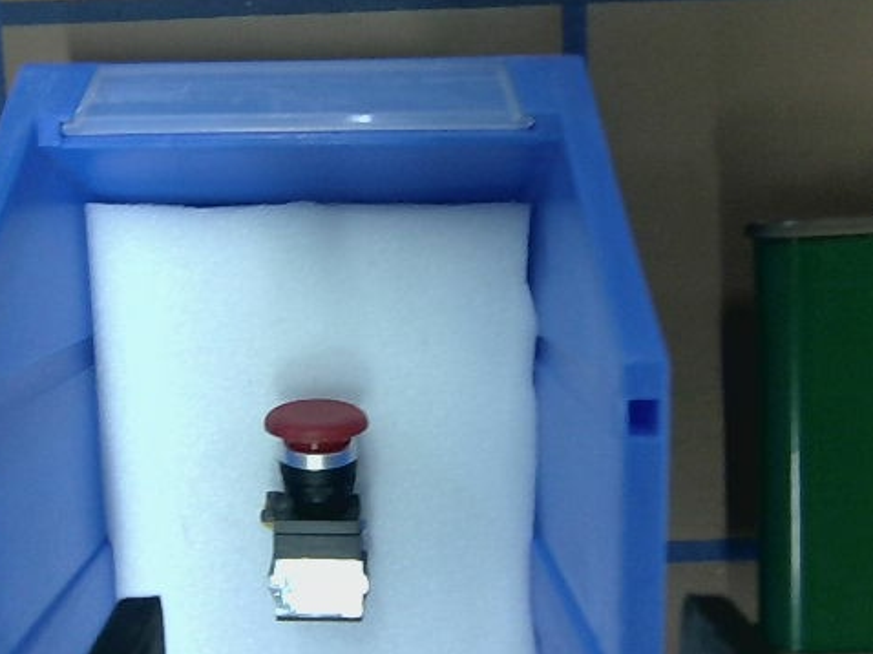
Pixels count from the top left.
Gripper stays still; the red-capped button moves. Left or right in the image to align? Right
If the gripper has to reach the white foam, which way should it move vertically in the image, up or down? Up
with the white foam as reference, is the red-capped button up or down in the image Down
